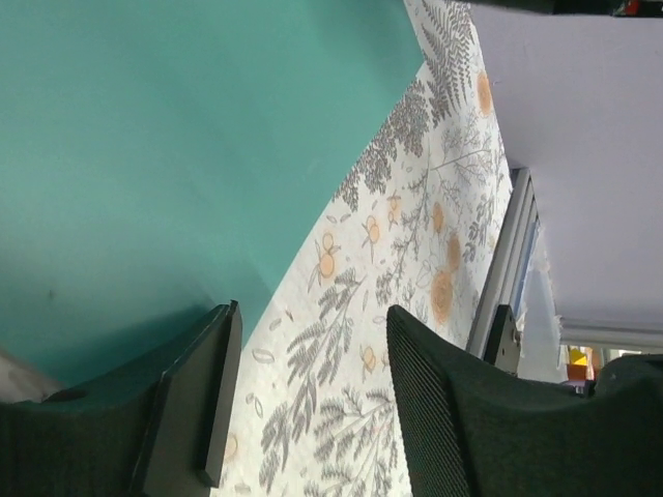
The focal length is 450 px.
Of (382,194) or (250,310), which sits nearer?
(250,310)

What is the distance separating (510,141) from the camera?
1.823 feet

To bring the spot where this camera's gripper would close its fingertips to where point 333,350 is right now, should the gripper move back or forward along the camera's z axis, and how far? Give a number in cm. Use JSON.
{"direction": "forward", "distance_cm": 6.0}

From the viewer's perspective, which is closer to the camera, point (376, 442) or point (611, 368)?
point (376, 442)

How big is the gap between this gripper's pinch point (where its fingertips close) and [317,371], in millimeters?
62

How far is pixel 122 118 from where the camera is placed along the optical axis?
12.7cm

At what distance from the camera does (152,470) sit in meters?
0.072

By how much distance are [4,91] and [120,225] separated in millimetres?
42

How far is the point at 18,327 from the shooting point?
0.338 ft

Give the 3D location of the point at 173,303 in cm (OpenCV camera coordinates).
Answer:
(-5.0, 1.8, 13.9)

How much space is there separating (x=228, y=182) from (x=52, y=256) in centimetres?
6.4

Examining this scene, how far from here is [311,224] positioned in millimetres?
199

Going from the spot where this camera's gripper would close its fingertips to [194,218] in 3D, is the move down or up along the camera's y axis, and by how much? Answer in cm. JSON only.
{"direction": "up", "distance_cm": 3.0}

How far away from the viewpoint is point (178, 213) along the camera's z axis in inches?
5.53

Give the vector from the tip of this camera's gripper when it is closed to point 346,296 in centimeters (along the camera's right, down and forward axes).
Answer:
(1.4, 0.3, 7.2)

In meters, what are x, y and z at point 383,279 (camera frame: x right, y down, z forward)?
(0.029, 0.017, 0.252)

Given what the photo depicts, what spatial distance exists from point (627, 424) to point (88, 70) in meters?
0.138

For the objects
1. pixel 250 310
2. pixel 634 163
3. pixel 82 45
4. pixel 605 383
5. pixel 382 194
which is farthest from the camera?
pixel 634 163

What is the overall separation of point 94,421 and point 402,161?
0.247m

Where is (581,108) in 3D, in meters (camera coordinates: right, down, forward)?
(0.276, -0.155, 0.499)

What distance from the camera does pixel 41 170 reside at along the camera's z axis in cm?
10.9

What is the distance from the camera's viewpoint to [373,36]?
0.804 feet

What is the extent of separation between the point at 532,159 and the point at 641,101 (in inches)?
4.85

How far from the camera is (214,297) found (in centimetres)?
15.2

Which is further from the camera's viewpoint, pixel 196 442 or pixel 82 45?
pixel 82 45

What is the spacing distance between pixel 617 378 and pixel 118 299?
13.85 inches

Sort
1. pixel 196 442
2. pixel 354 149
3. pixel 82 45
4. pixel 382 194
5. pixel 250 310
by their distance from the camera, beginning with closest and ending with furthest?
pixel 196 442
pixel 82 45
pixel 250 310
pixel 354 149
pixel 382 194
